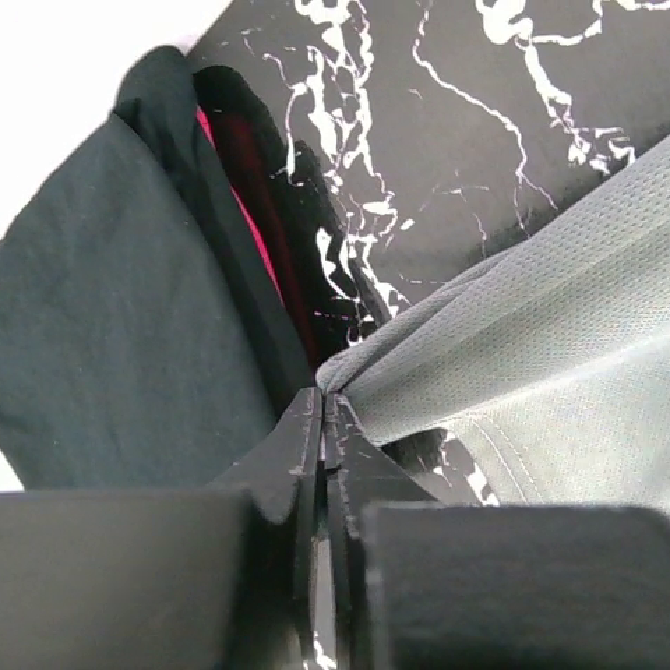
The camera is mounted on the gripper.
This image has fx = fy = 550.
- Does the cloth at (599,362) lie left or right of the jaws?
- right
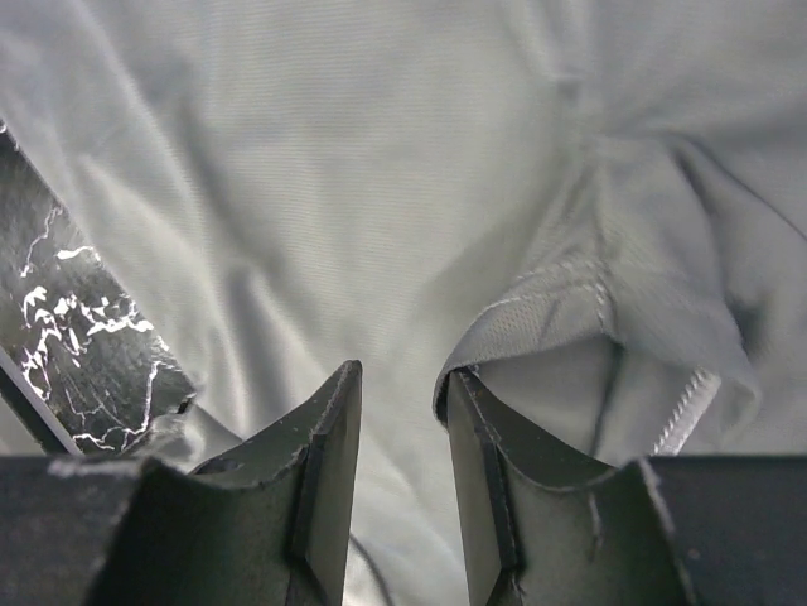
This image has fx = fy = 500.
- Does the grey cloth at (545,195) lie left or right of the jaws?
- right
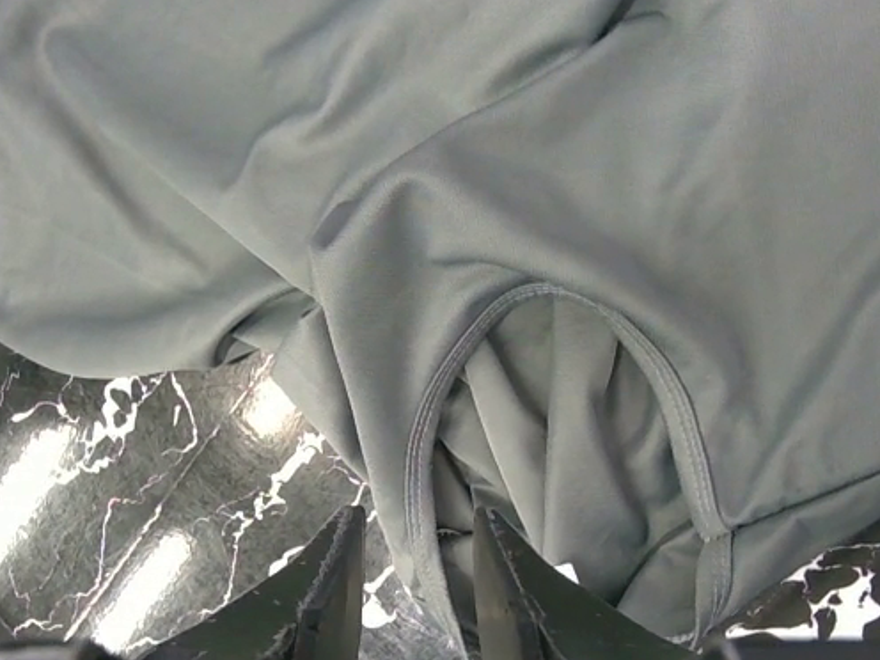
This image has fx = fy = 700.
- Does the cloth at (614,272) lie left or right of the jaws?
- right
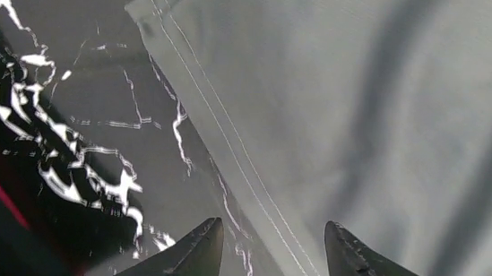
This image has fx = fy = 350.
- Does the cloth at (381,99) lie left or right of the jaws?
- right
